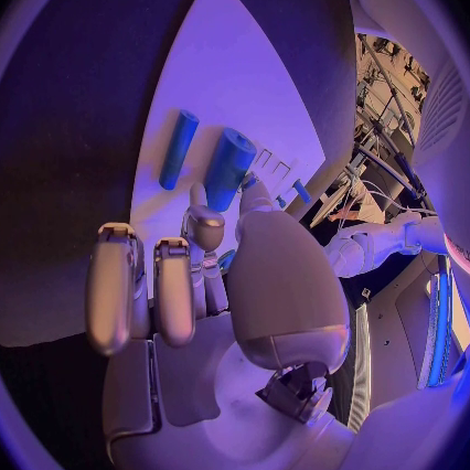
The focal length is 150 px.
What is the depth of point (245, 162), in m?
0.120
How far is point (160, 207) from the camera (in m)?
0.143
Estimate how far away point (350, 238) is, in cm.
32.0
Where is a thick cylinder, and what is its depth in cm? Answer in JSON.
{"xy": [230, 169], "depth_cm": 12.1}
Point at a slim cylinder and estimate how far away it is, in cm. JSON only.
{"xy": [178, 149], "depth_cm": 9.4}
